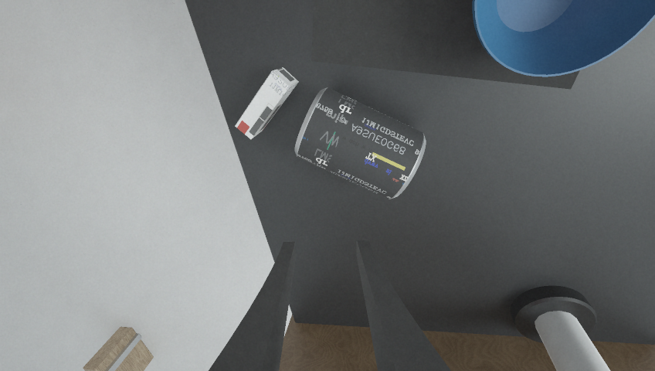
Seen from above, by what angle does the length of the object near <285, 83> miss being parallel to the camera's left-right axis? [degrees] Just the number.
50
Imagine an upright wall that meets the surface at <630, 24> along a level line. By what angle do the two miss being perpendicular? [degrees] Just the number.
79
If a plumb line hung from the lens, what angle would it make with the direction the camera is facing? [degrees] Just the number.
31
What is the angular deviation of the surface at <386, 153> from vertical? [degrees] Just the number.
64
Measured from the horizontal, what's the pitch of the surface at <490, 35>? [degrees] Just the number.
56
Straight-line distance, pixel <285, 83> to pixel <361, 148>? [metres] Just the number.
0.101
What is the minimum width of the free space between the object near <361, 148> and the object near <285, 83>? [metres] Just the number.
0.030
